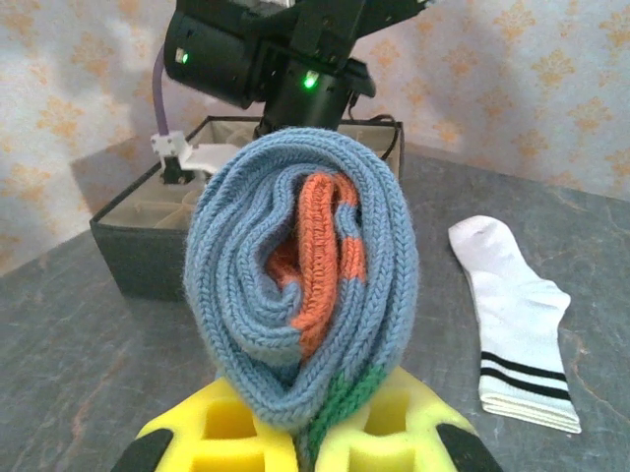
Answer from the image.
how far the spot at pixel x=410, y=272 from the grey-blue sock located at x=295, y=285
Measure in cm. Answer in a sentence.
The grey-blue sock located at x=295, y=285 lies at a distance from the spot at pixel x=410, y=272 of about 2.0 cm.
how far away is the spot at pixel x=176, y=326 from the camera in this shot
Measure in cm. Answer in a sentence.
The spot at pixel x=176, y=326 is at a depth of 41.8 cm.
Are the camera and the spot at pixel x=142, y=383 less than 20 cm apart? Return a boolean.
false
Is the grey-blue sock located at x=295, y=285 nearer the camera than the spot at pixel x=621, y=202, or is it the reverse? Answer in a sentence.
Of the grey-blue sock located at x=295, y=285 and the spot at pixel x=621, y=202, nearest the camera position is the grey-blue sock located at x=295, y=285.
